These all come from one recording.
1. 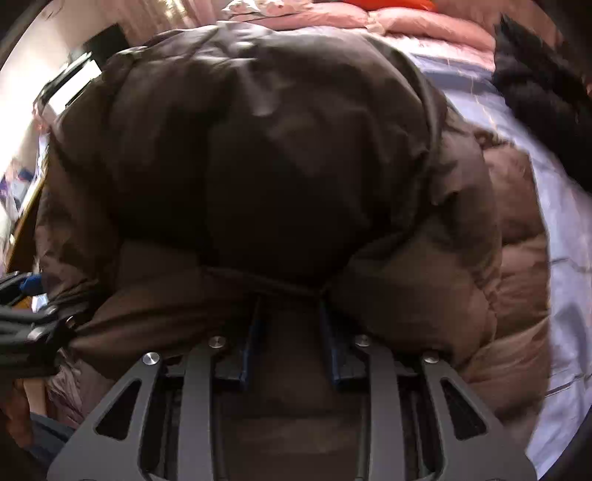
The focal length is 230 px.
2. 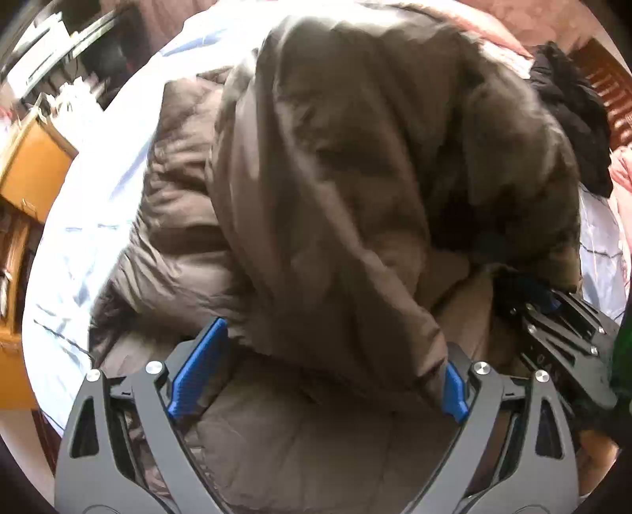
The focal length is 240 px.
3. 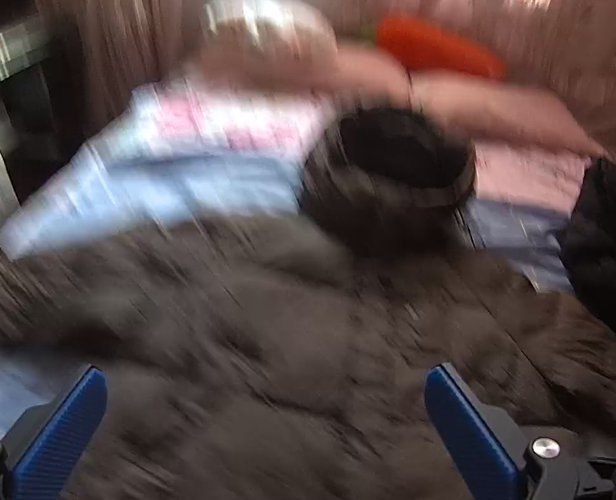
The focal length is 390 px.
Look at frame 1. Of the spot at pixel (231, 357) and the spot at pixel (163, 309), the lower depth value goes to the spot at pixel (231, 357).
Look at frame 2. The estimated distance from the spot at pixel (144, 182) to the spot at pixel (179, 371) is 0.218 metres.
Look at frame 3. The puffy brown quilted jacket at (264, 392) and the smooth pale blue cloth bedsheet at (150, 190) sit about 0.466 metres from each other.
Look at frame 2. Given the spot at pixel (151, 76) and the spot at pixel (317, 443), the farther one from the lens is the spot at pixel (151, 76).
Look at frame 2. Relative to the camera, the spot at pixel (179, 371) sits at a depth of 0.063 metres.
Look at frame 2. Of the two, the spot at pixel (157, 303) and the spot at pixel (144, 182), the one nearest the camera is the spot at pixel (157, 303).
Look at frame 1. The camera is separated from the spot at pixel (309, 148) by 0.079 metres.
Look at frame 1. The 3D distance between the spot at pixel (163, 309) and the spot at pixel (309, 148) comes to 0.093 metres.
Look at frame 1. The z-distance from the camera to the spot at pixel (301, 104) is 0.077 metres.
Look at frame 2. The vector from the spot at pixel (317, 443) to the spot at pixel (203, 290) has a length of 0.162 metres.
